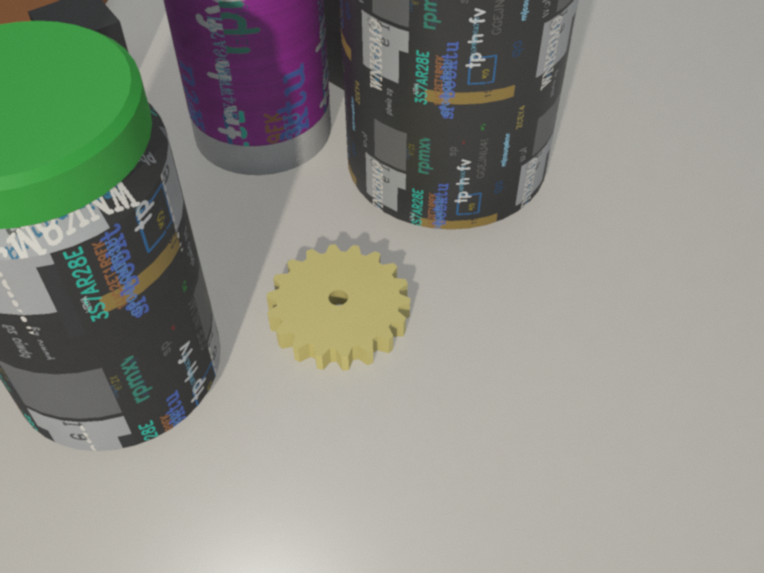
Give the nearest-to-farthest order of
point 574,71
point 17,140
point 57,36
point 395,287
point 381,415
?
point 17,140 < point 57,36 < point 381,415 < point 395,287 < point 574,71

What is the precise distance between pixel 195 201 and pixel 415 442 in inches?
5.16

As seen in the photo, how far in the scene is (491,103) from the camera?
0.272m

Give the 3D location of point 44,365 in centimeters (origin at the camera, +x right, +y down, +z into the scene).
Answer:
(-8.6, 2.0, 22.5)

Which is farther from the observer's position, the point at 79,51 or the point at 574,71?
the point at 574,71

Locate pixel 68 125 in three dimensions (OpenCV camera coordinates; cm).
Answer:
(-6.8, -3.5, 19.1)

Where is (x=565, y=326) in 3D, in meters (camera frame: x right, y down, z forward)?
(0.062, 0.013, 0.295)

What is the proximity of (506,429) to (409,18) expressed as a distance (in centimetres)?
12.6

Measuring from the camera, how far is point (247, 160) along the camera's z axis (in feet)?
1.102

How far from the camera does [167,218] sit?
8.57 inches

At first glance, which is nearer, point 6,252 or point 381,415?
point 6,252

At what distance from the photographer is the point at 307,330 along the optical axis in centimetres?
28.5

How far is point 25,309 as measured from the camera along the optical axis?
0.678ft

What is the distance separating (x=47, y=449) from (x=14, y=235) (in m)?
0.098

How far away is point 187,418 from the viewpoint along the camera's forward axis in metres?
0.274

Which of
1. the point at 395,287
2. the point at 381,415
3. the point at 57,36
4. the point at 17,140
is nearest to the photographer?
the point at 17,140

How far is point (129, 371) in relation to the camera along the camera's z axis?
235 millimetres

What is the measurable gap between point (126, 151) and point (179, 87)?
190 mm

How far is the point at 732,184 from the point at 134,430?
23.7 cm

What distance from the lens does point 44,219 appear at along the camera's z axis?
190 mm

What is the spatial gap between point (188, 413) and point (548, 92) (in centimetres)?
15.2

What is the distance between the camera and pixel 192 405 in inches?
10.48
